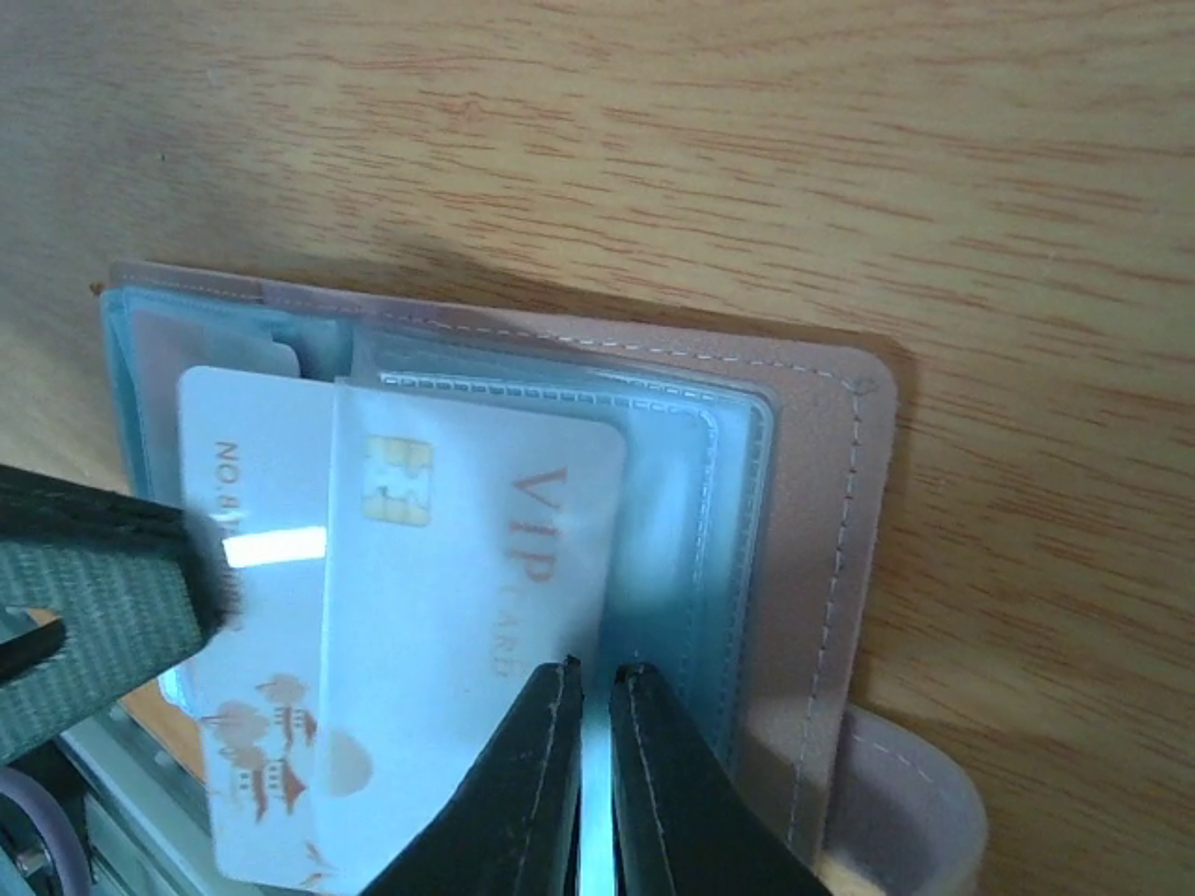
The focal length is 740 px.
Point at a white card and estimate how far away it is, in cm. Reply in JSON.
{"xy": [471, 523], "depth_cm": 9.2}
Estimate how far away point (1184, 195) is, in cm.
5.9
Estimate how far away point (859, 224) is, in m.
0.073
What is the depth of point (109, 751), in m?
0.240
